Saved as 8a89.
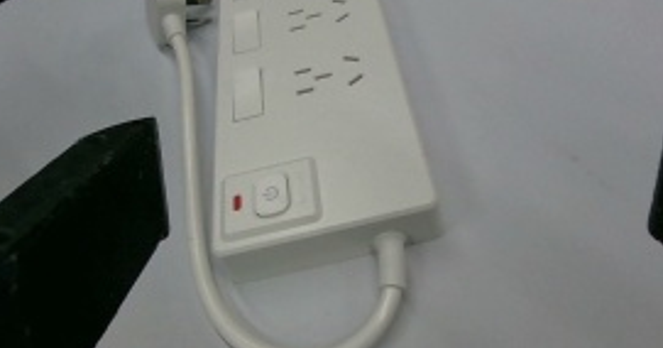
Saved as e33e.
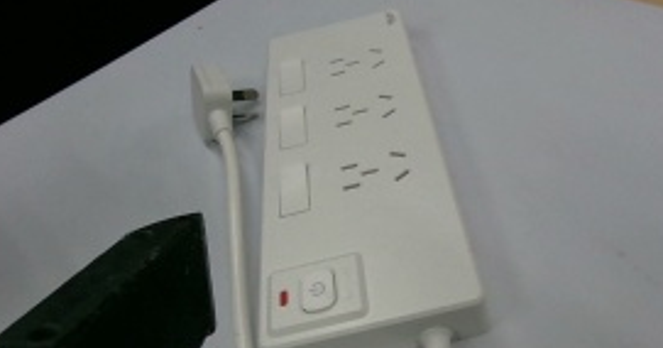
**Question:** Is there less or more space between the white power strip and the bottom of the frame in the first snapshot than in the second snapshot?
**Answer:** more

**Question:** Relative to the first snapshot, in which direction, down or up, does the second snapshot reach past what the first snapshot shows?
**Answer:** up

